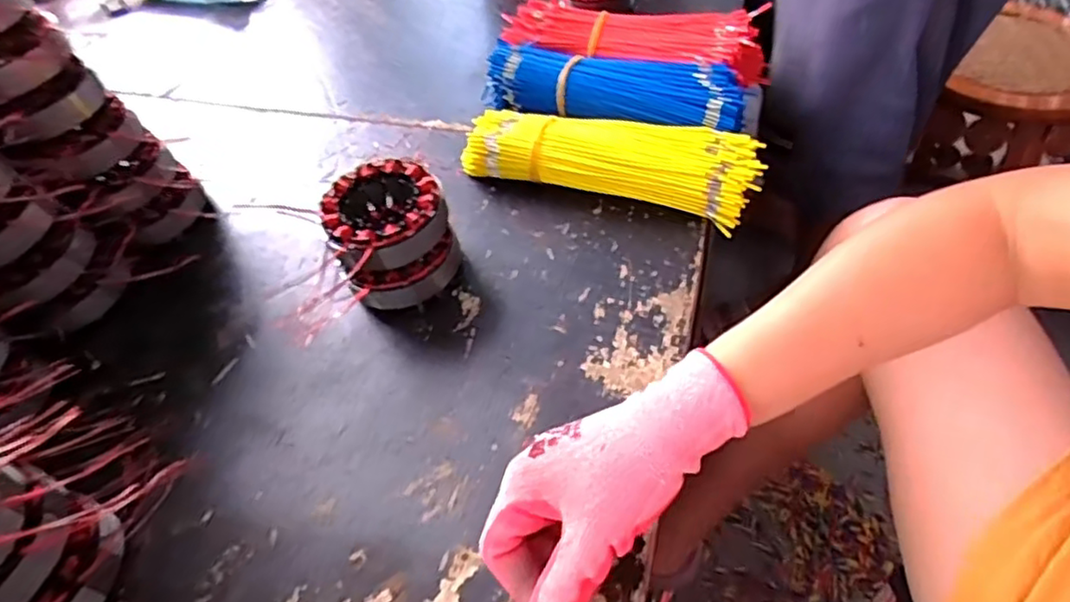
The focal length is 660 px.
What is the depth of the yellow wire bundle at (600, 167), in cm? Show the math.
Endpoints: (472, 124), (758, 190)
Actual size ≈ 25.3 cm
Size in the image = sqrt((758 - 472)^2 + (190 - 124)^2) = 294 px
Distance = focal length * actual size / size in the image = 660 * 25.3 / 294 = 56.8 cm
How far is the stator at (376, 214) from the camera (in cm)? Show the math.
Endpoints: (320, 214), (446, 214)
Actual size ≈ 9.2 cm
Size in the image = 446 - 320 = 126 px
Distance = focal length * actual size / size in the image = 660 * 9.2 / 126 = 48.2 cm
